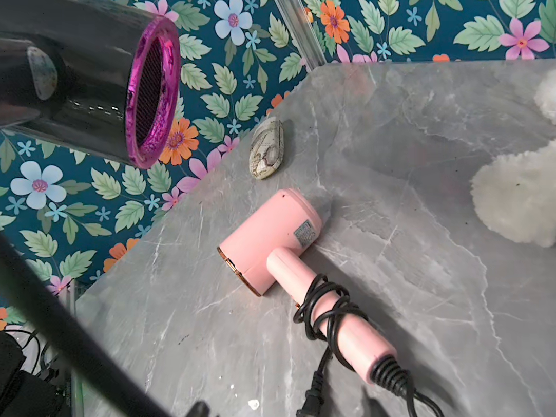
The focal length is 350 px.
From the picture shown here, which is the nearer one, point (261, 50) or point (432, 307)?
point (432, 307)

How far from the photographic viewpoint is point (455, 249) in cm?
33.2

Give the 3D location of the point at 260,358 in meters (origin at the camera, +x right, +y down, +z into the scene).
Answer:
(-0.018, 0.149, 0.363)

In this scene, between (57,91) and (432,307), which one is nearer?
(57,91)

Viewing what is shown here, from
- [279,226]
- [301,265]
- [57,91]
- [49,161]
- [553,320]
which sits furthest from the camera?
[49,161]

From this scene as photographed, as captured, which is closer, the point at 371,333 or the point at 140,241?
the point at 371,333

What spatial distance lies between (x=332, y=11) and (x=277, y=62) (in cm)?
17.6

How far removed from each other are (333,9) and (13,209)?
741mm

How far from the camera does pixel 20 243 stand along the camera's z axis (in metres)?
0.70

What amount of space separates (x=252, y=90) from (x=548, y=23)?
56.8 cm

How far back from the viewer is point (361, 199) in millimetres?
450

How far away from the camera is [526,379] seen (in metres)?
0.24

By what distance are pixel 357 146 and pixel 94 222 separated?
1.891ft

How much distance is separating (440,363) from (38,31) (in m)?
0.32

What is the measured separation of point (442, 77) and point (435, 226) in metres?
0.29

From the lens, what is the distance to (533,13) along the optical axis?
43.9 centimetres

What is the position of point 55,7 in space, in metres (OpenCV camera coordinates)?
(-0.100, -0.084, 0.157)

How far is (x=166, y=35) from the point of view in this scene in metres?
0.18

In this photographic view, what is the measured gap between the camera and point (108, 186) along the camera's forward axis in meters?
0.75

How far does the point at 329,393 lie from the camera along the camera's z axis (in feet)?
0.99

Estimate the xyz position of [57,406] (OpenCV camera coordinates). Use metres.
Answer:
(-0.304, 0.256, 0.463)

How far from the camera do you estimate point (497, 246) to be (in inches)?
12.33

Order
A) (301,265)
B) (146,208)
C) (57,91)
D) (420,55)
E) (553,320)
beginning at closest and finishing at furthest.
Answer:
1. (57,91)
2. (553,320)
3. (301,265)
4. (420,55)
5. (146,208)
